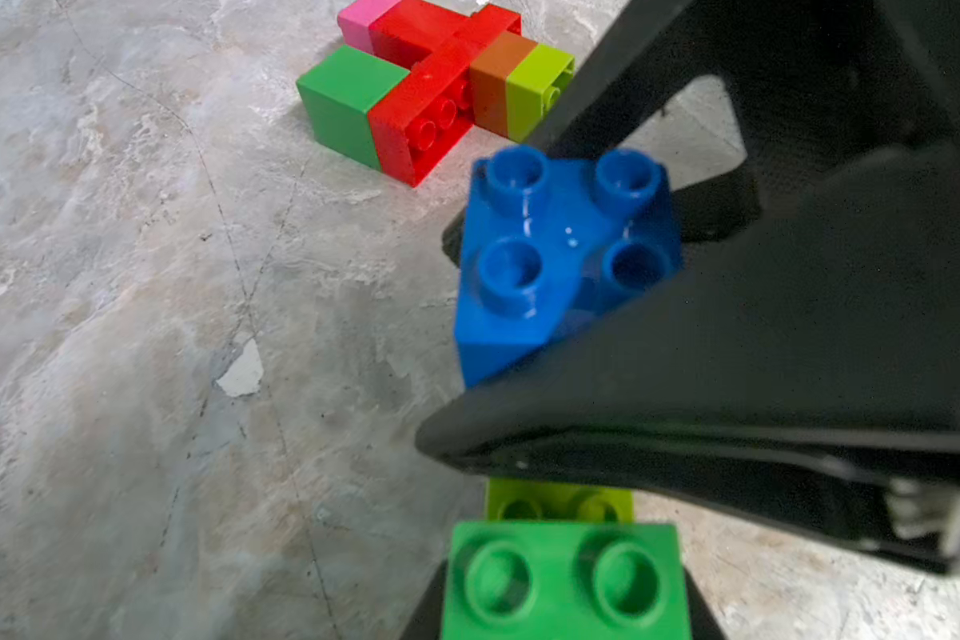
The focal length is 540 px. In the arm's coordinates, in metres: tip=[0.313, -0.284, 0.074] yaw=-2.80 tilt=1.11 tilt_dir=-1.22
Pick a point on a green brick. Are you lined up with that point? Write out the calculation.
Green brick: at (563, 639)
Going straight down, the gripper lands at: (557, 578)
Error right in the picture ~ 0.001 m
Error up in the picture ~ -0.011 m
Picture right, in the arm's axes = (cos(yaw), sin(yaw)) = (cos(-2.80), sin(-2.80)) = (-0.942, -0.335)
Picture up, in the arm's axes = (-sin(yaw), cos(yaw)) = (0.335, -0.942)
Move = error right * picture right + error up * picture up = 0.001 * (-0.942, -0.335) + (-0.011) * (0.335, -0.942) = (-0.005, 0.010) m
New position = tip + move = (0.313, -0.284) + (-0.005, 0.010) = (0.308, -0.274) m
Length of the move = sqrt((-0.005)**2 + 0.010**2) = 0.011 m
Lined up (within 0.02 m)? 0.011 < 0.02, so yes
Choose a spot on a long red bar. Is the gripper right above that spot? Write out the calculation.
Long red bar: at (435, 104)
Going straight down, the gripper lands at: (557, 578)
Error right in the picture ~ -0.054 m
Error up in the picture ~ 0.182 m
Picture right, in the arm's axes = (cos(yaw), sin(yaw)) = (cos(-2.80), sin(-2.80)) = (-0.942, -0.335)
Picture up, in the arm's axes = (-sin(yaw), cos(yaw)) = (0.335, -0.942)
Move = error right * picture right + error up * picture up = -0.054 * (-0.942, -0.335) + 0.182 * (0.335, -0.942) = (0.112, -0.153) m
New position = tip + move = (0.313, -0.284) + (0.112, -0.153) = (0.425, -0.437) m
Length of the move = sqrt(0.112**2 + (-0.153)**2) = 0.190 m
Lined up (within 0.02 m)? 0.190 >= 0.02, so no
